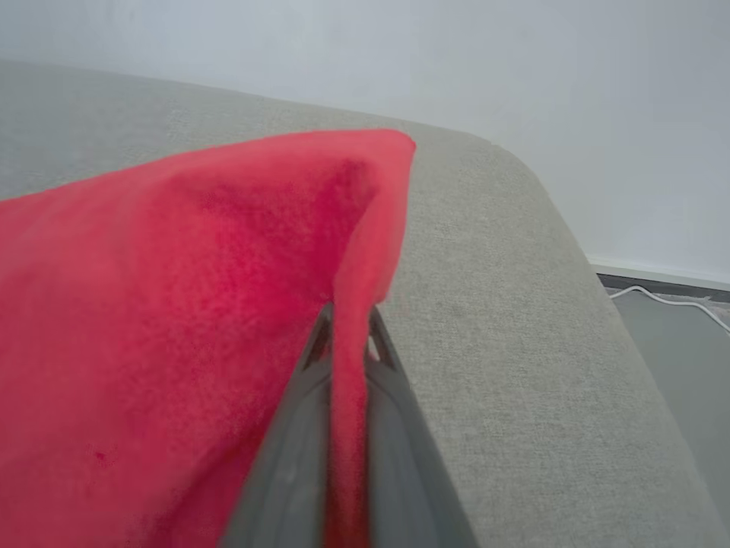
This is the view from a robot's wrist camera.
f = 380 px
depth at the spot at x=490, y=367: 19 centimetres
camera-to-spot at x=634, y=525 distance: 15 centimetres
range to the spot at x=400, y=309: 19 centimetres
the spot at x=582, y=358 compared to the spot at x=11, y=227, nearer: the spot at x=11, y=227
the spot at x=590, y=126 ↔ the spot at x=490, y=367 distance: 46 centimetres
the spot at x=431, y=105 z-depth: 47 centimetres
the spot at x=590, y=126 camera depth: 49 centimetres
